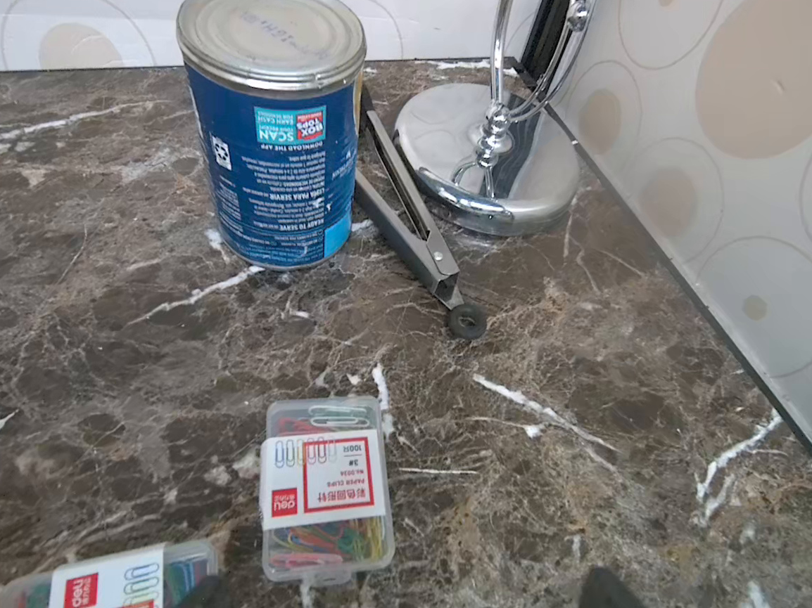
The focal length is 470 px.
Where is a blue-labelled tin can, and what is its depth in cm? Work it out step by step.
Location: (270, 39)
Endpoints: (201, 137), (357, 103)
Apparent size = √((357 − 201)² + (137 − 103)²) = 160 px
Real size ≈ 7.6 cm
Distance from the camera = focal length × real size ÷ apparent size = 470 × 7.6 ÷ 160 = 22.3 cm
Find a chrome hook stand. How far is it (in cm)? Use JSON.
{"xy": [490, 155], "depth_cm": 34.4}
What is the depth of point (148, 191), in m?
0.298
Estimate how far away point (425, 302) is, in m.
0.290
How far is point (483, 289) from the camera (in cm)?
30.3
